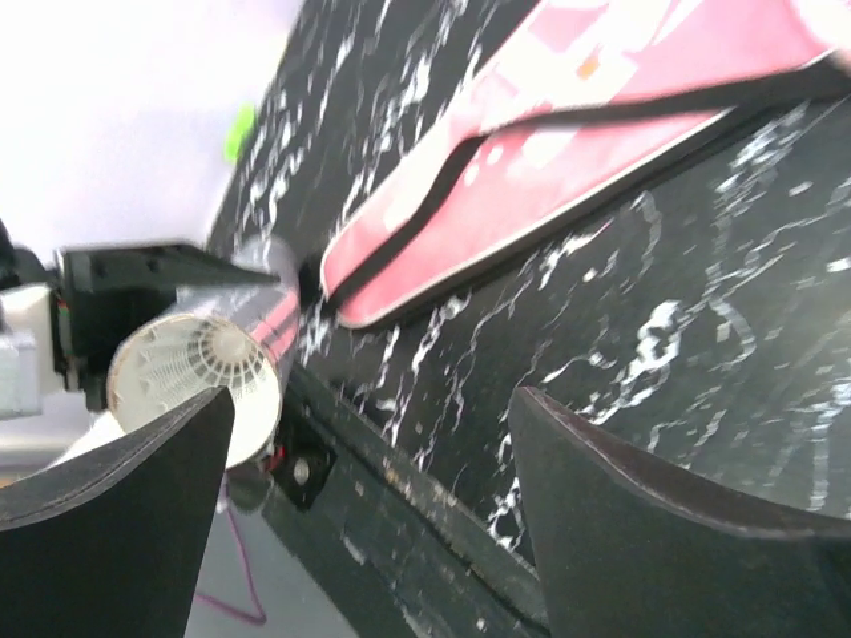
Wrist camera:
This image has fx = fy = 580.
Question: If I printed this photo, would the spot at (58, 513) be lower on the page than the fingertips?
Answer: yes

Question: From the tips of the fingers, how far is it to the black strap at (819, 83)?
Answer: 33.6 cm

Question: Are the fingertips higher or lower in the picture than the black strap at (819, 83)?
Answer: lower

